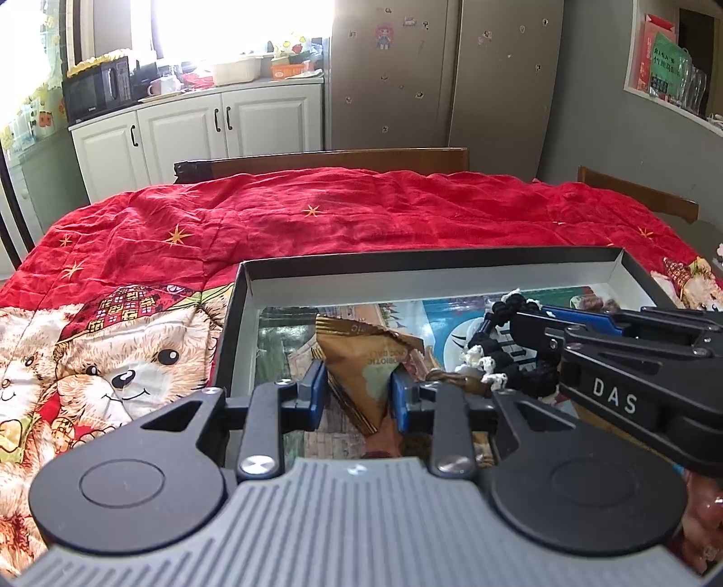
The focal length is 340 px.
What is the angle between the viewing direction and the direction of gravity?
around 47°
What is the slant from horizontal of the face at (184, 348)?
around 0°
